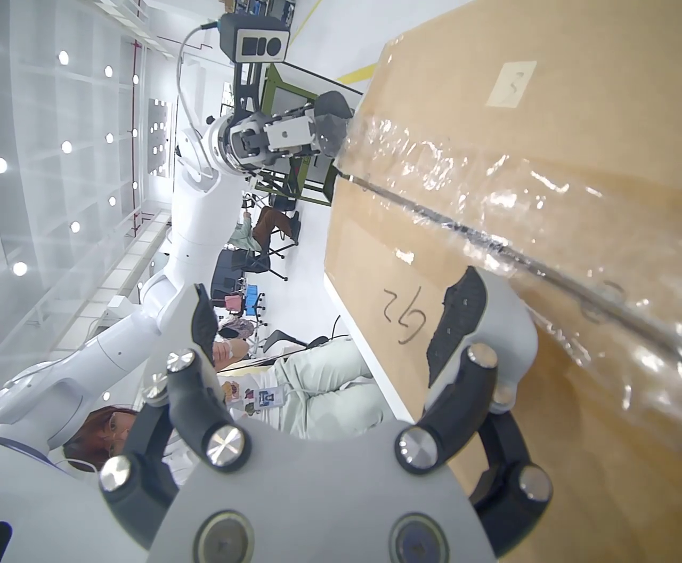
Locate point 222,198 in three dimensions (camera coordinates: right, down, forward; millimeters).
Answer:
(-154, -107, 364)

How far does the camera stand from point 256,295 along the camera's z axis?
3976mm

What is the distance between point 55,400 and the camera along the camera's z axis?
0.384 metres

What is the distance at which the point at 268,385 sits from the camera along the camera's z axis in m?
0.957

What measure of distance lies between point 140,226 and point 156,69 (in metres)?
3.619

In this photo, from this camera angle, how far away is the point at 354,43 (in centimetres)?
207.9

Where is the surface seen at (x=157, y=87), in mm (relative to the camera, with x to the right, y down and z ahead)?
(-3893, -4224, 5448)

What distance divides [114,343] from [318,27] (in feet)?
13.434

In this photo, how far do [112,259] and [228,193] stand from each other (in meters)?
6.971

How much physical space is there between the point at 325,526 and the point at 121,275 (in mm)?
7115

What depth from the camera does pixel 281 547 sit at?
0.138 feet

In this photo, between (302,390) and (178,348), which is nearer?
(178,348)

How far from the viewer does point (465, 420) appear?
6.1cm

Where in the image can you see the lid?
[405,314]

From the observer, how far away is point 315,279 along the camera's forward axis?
7.956 feet

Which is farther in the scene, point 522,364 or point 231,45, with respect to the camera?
point 231,45

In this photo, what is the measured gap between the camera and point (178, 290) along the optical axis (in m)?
0.432

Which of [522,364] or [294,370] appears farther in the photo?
[294,370]
